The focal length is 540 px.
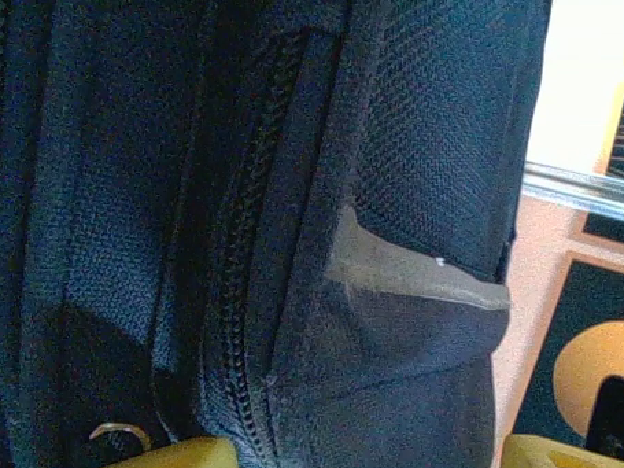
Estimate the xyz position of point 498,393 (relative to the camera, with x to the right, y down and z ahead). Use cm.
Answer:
(26.1, 22.3, 73.1)

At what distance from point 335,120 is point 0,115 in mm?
42

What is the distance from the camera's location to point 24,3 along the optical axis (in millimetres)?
67

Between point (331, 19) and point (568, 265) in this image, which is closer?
point (331, 19)

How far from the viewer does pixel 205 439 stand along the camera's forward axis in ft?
0.28

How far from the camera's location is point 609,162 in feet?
2.36

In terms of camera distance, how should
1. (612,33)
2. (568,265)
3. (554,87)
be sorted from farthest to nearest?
(568,265)
(554,87)
(612,33)

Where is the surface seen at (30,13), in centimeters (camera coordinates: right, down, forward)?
(-3.3, -2.6, 6.8)

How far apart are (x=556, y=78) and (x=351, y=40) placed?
63.3cm

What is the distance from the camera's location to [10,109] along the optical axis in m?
0.07

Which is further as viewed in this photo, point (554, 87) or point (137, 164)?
point (554, 87)

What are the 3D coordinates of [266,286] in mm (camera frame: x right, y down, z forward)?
(-6, 7, 73)

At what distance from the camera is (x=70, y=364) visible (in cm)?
8.2

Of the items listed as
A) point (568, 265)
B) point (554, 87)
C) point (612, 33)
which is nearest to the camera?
point (612, 33)

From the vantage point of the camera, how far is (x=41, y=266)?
76mm

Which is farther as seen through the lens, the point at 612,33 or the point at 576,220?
the point at 576,220

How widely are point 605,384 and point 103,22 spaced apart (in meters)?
0.15

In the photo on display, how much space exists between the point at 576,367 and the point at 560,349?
3.2 cm

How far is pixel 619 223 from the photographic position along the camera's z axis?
0.76 m

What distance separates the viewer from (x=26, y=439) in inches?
3.28

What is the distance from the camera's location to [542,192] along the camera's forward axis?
2.624 ft
